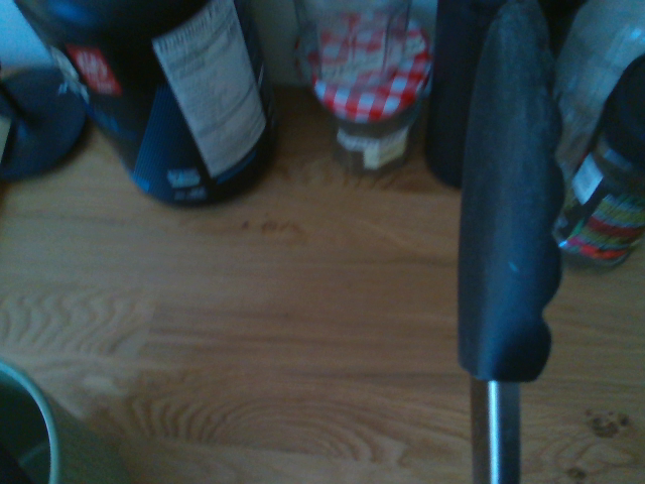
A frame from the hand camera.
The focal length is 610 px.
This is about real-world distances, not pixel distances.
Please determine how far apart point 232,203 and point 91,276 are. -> About 12.3 cm
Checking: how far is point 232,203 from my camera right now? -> About 50.1 cm
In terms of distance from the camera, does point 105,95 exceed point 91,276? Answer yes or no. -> No
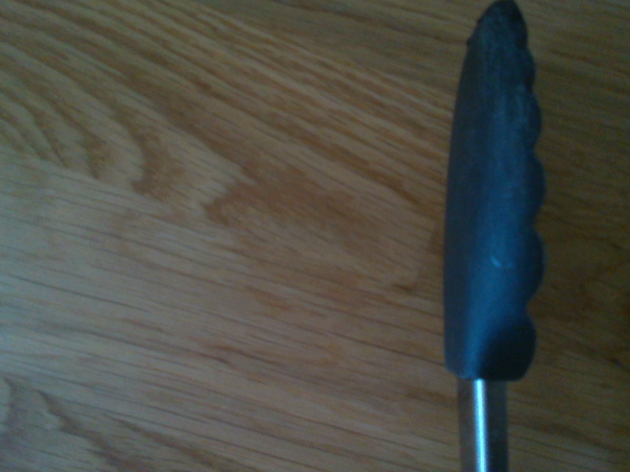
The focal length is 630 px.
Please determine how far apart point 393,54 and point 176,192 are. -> About 6.4 cm
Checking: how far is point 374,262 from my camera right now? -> About 15.4 cm
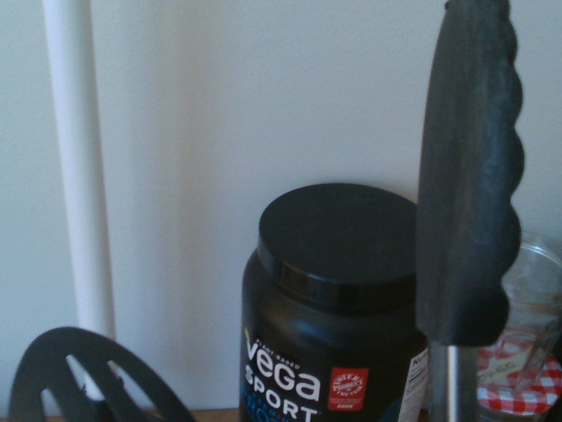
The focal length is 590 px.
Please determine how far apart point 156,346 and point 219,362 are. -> About 5.5 cm
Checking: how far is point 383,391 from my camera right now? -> About 34.7 cm
